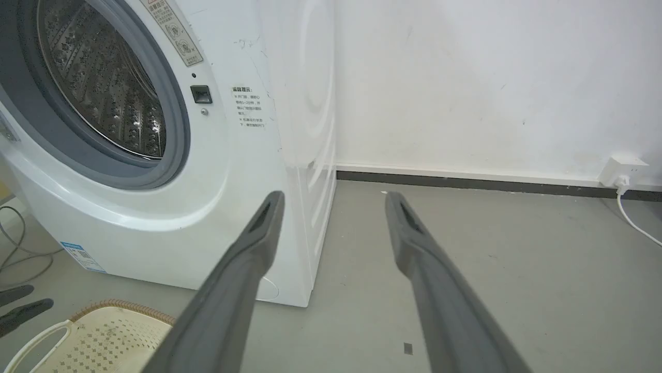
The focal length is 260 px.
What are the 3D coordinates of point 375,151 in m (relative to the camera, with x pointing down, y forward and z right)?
(-0.115, 0.861, 0.156)

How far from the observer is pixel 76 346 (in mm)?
418

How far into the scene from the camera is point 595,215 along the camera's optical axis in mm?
749

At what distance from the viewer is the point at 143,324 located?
1.466 ft

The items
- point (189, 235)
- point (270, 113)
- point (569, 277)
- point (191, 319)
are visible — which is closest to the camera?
point (191, 319)

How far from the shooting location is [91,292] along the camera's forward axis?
0.62 metres

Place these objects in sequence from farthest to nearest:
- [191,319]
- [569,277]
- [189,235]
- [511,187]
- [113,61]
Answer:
[511,187] > [569,277] > [113,61] > [189,235] > [191,319]

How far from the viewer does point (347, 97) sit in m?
0.77

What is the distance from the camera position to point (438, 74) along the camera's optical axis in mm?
690

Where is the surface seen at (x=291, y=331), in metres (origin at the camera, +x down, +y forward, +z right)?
(0.311, 0.538, -0.080)

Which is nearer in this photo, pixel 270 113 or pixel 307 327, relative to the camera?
pixel 270 113

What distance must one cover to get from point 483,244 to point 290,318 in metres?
0.54

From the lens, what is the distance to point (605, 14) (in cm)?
54.7

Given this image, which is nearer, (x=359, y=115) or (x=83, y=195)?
(x=83, y=195)

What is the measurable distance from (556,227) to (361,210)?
574 mm

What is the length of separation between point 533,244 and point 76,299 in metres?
1.20

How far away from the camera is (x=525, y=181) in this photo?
31.89 inches

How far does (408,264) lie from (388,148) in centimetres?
79.3

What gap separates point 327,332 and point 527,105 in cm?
79.3

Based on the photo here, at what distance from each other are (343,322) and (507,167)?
700 mm

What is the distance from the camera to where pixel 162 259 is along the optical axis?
20.69 inches

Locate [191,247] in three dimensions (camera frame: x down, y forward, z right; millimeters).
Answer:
(117, 475, -258)

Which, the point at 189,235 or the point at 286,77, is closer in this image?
the point at 286,77
